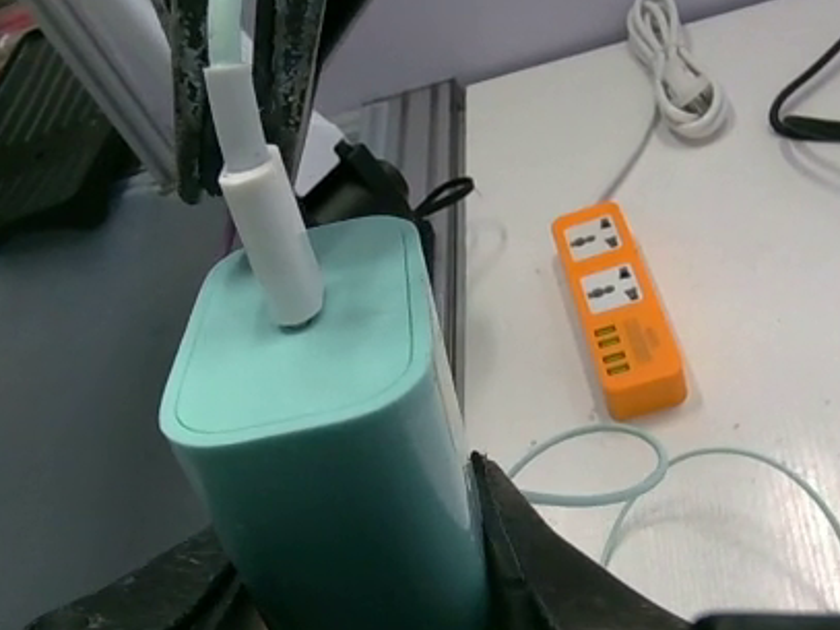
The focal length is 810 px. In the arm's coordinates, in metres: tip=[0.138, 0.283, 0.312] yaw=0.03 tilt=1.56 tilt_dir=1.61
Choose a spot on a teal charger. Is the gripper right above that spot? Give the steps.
Teal charger: at (314, 434)
Going straight down, the gripper lands at: (391, 474)
Gap right in the image ≈ 0.015 m, after correcting for the viewing angle (in raw pixels, the point is left of the landing spot)
Gap up in the image ≈ -0.031 m, after correcting for the viewing angle (in raw pixels, the point is above the landing spot)
Image right, in the arm's axes = (cos(yaw), sin(yaw)) = (cos(0.03), sin(0.03)) = (1.000, 0.030)
Image up, in the arm's axes = (-sin(yaw), cos(yaw)) = (-0.030, 1.000)
Move = gap right * image right + gap up * image up = 0.015 * (1.000, 0.030) + (-0.031) * (-0.030, 1.000) = (0.016, -0.031) m
Target = tip + move = (0.138, 0.283) + (0.016, -0.031) = (0.154, 0.252) m
Length of the move = sqrt(0.016^2 + (-0.031)^2) = 0.035 m
Lined up (within 0.02 m)? 0.035 >= 0.02, so no
